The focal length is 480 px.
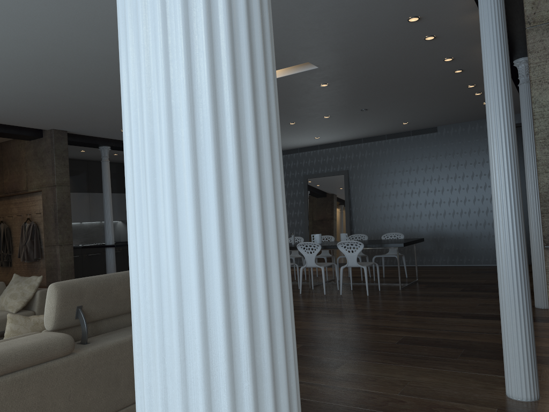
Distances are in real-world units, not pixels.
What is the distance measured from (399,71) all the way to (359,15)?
6.37 feet

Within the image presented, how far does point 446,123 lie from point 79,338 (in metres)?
8.95

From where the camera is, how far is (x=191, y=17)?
0.45 metres

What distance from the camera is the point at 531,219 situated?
5507 mm

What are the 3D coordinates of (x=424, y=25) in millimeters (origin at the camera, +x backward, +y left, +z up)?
(-4619, -1461, 1753)

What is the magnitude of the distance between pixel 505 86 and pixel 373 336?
269 centimetres

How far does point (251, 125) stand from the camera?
47 centimetres

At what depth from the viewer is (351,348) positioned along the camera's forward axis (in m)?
4.30

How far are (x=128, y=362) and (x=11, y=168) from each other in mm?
7429

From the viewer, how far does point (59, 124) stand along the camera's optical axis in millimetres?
7745

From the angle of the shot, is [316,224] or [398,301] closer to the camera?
[398,301]

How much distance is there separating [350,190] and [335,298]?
470 cm

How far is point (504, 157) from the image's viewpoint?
117 inches

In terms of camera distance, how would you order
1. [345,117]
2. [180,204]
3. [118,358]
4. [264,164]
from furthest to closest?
[345,117], [118,358], [264,164], [180,204]

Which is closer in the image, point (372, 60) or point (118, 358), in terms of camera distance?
point (118, 358)

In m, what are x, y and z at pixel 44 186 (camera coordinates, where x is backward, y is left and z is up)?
(-8.21, 3.97, 0.34)

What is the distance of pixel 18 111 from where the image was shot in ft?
22.4

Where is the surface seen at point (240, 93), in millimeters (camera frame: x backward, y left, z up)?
(-464, 33, 110)

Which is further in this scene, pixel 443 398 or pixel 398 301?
pixel 398 301

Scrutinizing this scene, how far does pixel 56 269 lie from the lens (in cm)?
805

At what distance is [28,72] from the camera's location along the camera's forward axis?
5202 mm

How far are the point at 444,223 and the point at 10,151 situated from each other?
8.71 metres

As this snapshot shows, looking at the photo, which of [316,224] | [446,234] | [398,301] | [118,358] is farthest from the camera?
[316,224]
